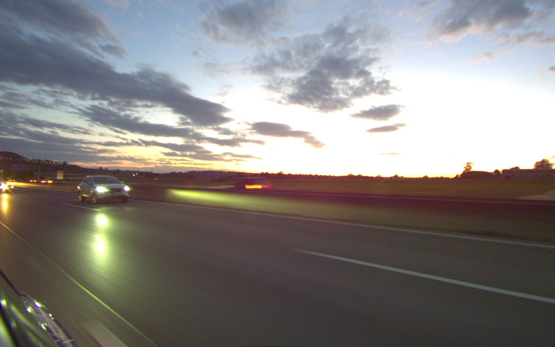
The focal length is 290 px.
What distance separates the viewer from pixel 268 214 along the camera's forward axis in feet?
37.2

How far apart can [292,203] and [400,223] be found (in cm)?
408

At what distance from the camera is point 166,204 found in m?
16.0

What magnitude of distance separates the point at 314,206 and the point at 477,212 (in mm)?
4870

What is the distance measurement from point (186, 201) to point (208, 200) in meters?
1.86

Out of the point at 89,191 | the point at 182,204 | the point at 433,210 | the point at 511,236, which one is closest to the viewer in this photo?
the point at 511,236

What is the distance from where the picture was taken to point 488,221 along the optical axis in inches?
282

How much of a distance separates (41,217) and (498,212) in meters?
15.5

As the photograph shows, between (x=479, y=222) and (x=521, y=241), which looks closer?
(x=521, y=241)

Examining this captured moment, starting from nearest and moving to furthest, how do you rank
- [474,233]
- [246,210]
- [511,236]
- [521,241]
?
[521,241] → [511,236] → [474,233] → [246,210]

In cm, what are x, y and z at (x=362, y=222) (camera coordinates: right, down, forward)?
(281, 152, 911)

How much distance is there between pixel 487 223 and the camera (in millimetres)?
7132

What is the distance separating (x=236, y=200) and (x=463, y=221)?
8.92m

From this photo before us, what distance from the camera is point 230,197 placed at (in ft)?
45.0

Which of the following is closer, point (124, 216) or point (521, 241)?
point (521, 241)

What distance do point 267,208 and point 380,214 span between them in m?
4.67

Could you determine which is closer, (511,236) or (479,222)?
(511,236)

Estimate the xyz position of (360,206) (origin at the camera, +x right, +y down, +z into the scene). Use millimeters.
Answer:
(2837, 1066, 9387)

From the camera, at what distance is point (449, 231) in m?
7.50

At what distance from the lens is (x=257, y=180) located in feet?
103

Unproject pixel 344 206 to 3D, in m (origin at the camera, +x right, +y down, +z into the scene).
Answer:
(2.43, 1.11, 9.74)

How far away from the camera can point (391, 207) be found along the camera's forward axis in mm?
8736

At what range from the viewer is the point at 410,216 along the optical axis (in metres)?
8.41
